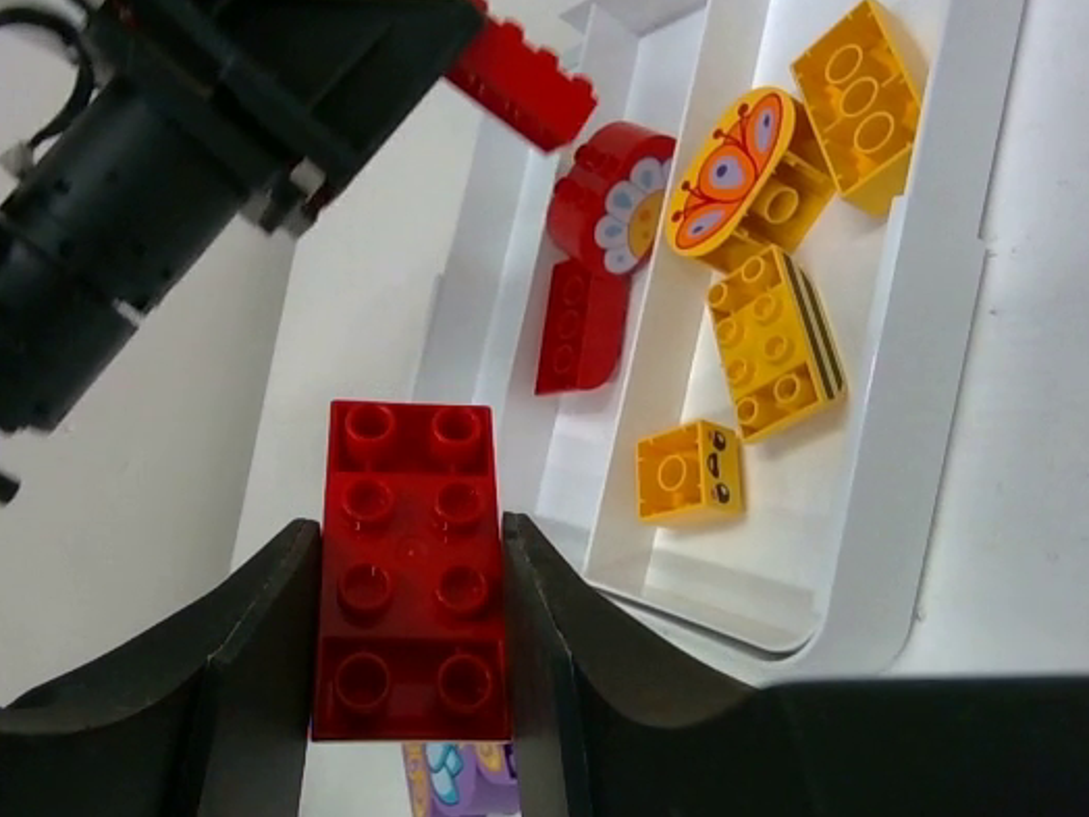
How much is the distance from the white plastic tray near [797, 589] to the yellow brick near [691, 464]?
2 inches
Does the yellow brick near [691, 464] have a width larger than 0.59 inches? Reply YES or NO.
YES
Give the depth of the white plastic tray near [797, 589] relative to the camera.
10 inches
